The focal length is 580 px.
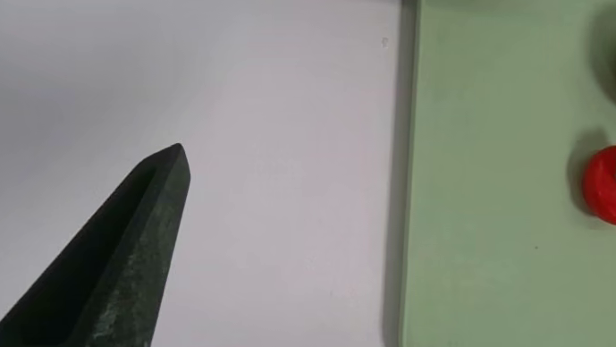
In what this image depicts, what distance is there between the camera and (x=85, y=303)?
83 mm

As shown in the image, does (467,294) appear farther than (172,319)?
Yes

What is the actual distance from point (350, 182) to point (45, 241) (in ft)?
0.524

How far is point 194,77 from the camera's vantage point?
12.56 inches

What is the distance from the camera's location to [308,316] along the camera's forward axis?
1.034 feet

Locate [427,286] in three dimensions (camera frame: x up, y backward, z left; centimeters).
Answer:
(-6.5, -32.6, -6.9)

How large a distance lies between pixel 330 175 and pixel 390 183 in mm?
35

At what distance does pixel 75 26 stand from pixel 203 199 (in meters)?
0.112

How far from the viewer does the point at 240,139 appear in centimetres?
31.9

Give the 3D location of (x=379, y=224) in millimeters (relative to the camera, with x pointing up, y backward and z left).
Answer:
(-29, -327, -42)

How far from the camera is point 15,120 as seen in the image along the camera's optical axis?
0.990ft

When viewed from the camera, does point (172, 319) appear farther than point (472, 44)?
No

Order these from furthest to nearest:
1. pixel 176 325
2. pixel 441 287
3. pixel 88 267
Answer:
pixel 441 287 > pixel 176 325 > pixel 88 267

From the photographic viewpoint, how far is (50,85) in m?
0.307

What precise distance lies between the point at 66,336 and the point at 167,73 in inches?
10.02

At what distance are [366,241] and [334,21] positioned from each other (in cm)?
12.9

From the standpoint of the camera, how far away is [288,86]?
327 mm

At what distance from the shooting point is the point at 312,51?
0.332m

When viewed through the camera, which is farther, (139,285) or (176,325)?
(176,325)

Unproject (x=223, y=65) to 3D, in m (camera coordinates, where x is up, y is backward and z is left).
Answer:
(0.059, -0.322, 0.046)

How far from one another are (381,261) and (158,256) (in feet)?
0.759

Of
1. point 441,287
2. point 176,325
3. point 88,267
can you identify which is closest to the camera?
point 88,267

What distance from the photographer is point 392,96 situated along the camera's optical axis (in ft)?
1.103
